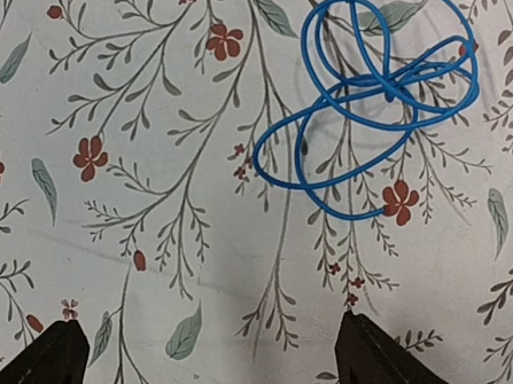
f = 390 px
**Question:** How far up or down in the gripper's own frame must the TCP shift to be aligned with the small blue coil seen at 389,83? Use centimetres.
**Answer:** up: 5.3

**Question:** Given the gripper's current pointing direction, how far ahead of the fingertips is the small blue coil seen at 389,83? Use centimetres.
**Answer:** 5.7

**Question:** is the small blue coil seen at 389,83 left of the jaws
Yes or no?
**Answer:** no

